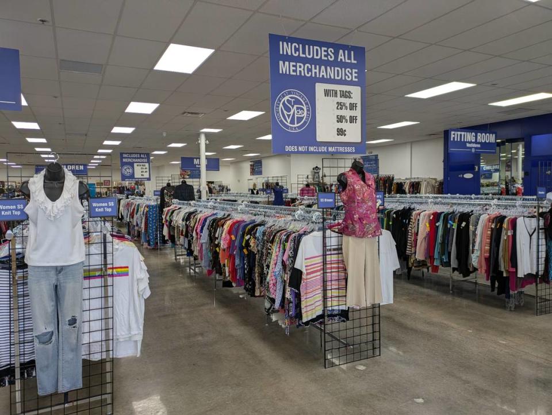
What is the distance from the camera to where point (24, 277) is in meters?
2.67

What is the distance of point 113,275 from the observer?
9.66 feet

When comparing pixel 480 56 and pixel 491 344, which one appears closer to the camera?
pixel 491 344

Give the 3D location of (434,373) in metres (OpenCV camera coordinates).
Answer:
(1.42, 1.48, 3.36)

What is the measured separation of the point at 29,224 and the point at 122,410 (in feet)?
5.15

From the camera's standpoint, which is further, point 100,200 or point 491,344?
point 491,344

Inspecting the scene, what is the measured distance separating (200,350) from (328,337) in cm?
139

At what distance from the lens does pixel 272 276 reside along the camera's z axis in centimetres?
373

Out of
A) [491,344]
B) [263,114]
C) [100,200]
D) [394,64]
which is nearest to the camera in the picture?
[100,200]

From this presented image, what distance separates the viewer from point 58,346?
8.58 feet

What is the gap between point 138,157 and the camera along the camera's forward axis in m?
13.9

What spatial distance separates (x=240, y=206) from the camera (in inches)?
212

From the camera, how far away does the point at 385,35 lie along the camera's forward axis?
4648 millimetres

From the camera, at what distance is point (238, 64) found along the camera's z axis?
18.2 ft

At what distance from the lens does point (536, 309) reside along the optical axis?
184 inches

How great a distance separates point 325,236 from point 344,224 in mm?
200

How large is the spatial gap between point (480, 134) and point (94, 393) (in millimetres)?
8790

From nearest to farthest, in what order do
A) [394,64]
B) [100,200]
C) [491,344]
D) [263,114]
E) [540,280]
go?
1. [100,200]
2. [491,344]
3. [540,280]
4. [394,64]
5. [263,114]

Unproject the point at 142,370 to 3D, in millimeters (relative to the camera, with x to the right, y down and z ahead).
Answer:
(-1254, 1538, 3549)

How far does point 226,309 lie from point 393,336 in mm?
2237

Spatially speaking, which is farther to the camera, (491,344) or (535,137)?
(535,137)

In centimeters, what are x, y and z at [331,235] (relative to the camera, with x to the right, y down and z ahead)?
(52, 26, 354)

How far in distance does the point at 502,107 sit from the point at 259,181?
55.8 feet
